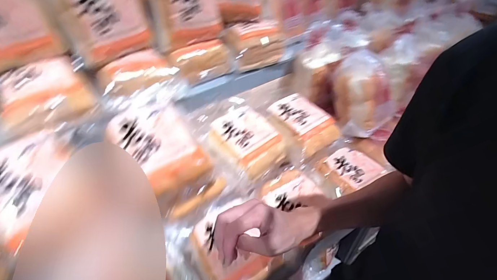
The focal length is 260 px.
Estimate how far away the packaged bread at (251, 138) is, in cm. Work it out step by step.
Edges: (221, 115), (273, 166)
Physical size ≈ 18.2 cm
Size in the image = √((273 - 221)² + (166 - 115)²) = 73 px
Depth = focal length · physical size / size in the image = 260 · 18.2 / 73 = 64.8 cm
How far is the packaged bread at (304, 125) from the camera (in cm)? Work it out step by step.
Edges: (285, 96), (325, 146)
Physical size ≈ 17.3 cm
Size in the image = √((325 - 285)² + (146 - 96)²) = 64 px
Depth = focal length · physical size / size in the image = 260 · 17.3 / 64 = 70.3 cm
